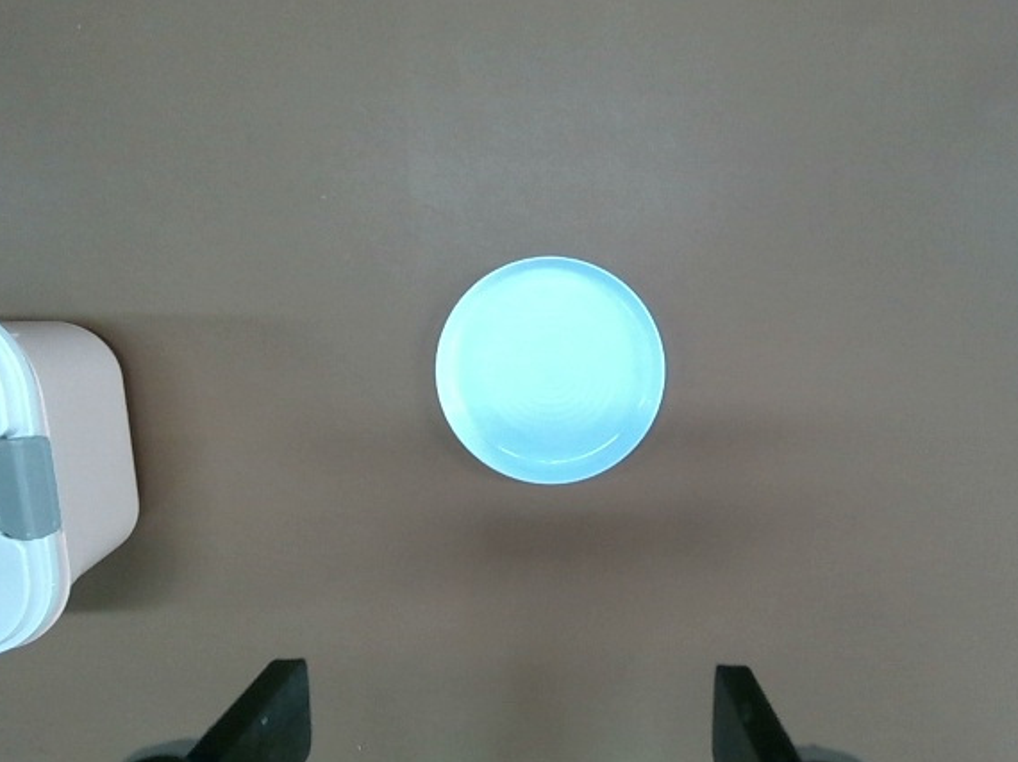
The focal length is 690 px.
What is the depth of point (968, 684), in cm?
64.1
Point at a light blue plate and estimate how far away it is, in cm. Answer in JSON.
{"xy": [550, 368], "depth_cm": 57.2}
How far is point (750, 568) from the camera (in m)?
0.614
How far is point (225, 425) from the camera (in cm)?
58.3
